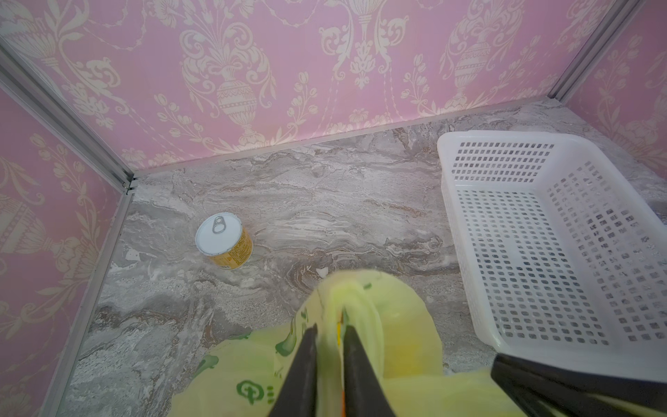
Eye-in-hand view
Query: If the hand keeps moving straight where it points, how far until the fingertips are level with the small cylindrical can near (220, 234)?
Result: 264 mm
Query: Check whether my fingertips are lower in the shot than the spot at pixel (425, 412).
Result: no
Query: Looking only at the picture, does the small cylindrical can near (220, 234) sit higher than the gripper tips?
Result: yes
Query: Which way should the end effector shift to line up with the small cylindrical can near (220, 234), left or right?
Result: left
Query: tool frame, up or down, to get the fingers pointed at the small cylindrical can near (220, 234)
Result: down
